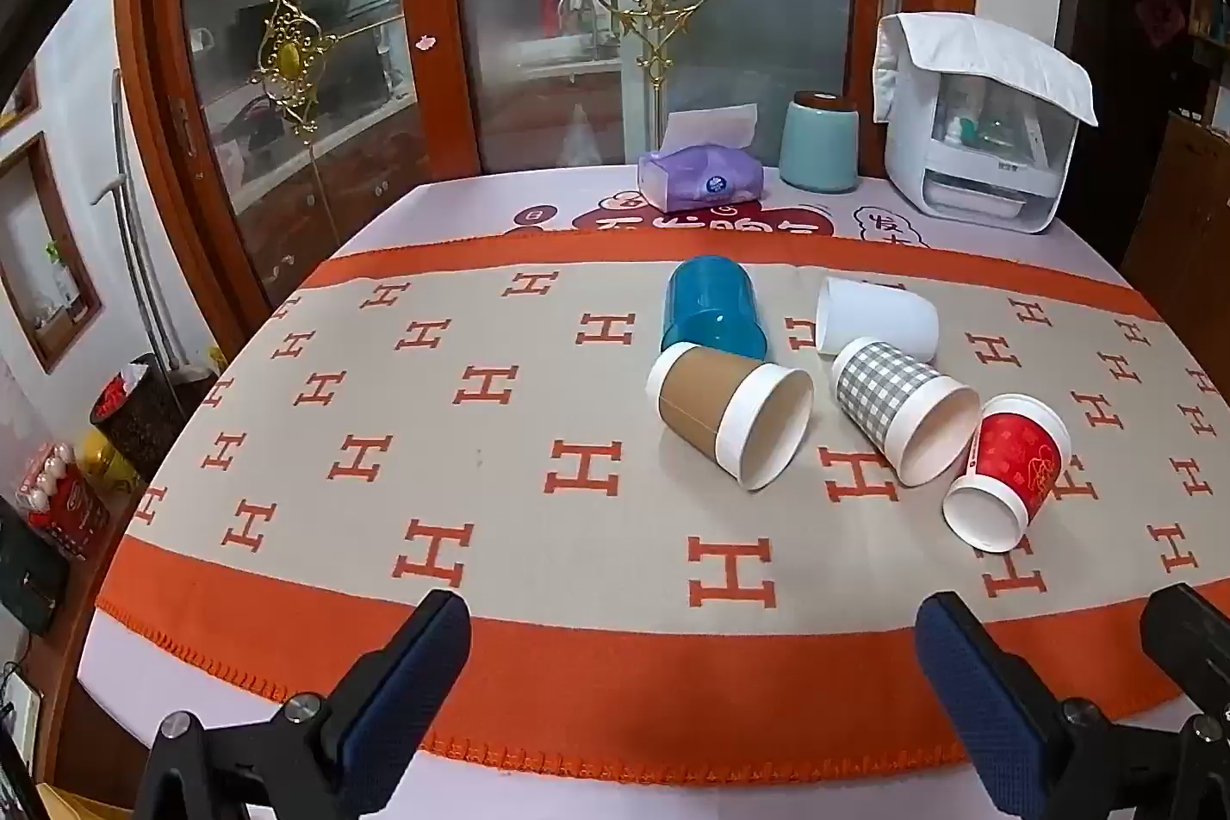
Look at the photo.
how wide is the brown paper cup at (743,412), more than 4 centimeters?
Yes.
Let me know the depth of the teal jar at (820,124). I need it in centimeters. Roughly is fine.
58
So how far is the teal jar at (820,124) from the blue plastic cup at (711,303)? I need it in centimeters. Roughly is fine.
43
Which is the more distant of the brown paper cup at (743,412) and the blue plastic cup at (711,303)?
blue plastic cup
